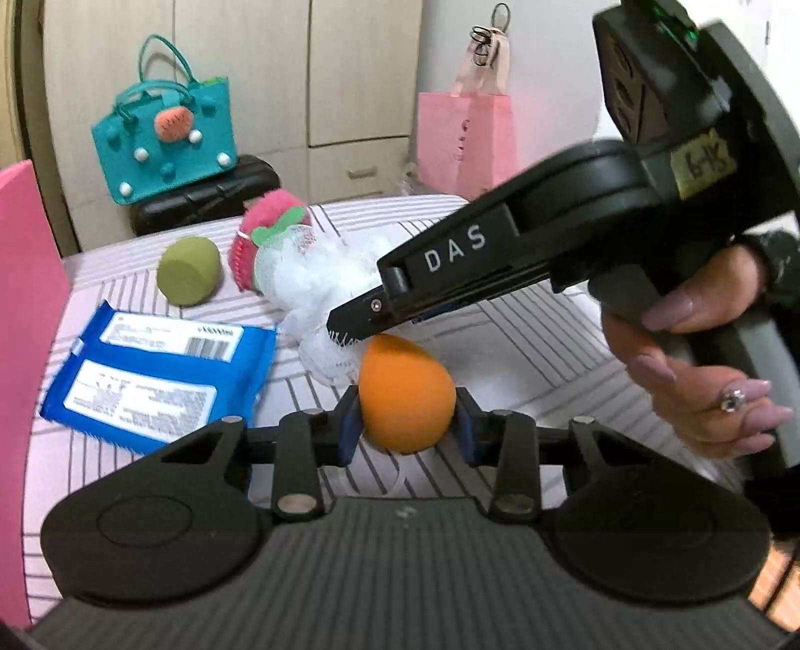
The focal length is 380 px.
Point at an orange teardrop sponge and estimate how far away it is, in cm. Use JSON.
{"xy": [406, 395], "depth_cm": 12.8}
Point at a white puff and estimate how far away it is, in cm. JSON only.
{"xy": [310, 280], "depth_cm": 17.1}
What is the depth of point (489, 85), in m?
0.732
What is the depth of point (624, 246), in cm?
8.9
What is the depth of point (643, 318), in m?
0.096
